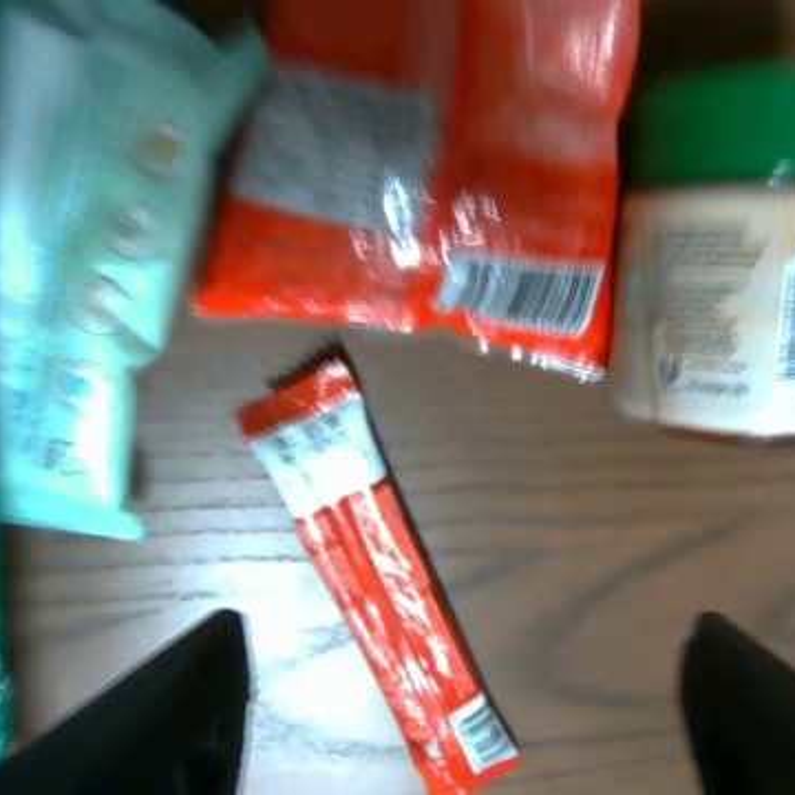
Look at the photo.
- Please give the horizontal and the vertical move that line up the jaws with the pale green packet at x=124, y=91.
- Left 3 inches, up 3 inches
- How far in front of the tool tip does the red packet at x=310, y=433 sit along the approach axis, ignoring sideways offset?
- Roughly 4 inches
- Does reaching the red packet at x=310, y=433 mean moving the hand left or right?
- Left
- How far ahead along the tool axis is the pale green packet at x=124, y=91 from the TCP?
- Roughly 4 inches
